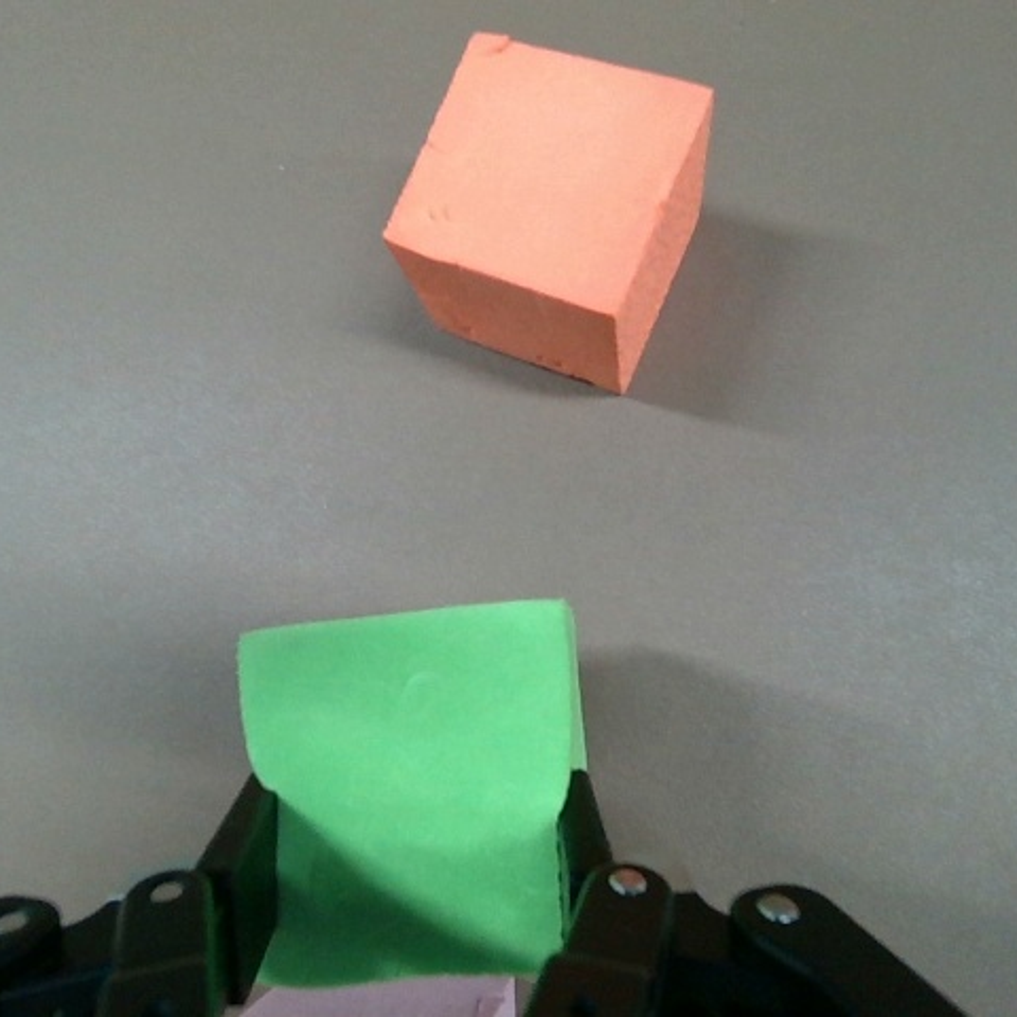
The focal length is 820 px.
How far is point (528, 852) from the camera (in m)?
0.133
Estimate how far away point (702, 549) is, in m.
0.226
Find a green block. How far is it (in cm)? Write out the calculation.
Position in the image: (414, 740)
Opposite edges: (404, 614), (430, 973)
Apparent size = √((430 − 404)² + (973 − 614)²) = 360 px
Real size ≈ 5.8 cm
Distance from the camera = focal length × real size ÷ apparent size = 820 × 5.8 ÷ 360 = 13.2 cm
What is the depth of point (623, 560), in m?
0.230
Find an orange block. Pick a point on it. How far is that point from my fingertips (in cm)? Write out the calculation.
Where the fingertips would meet: at (419, 810), depth ≈ 16.4 cm
Orange block: at (545, 212), depth ≈ 18.7 cm
Ahead = object depth − fingertip depth = 18.7 − 16.4 = 2.3 cm
Right of the fingertips ≈ 2.7 cm
Down from the fingertips ≈ -12.8 cm
Distance = √(ahead² + right² + down²) = √(2.3² + 2.7² + (-12.8)²) = 13.3 cm
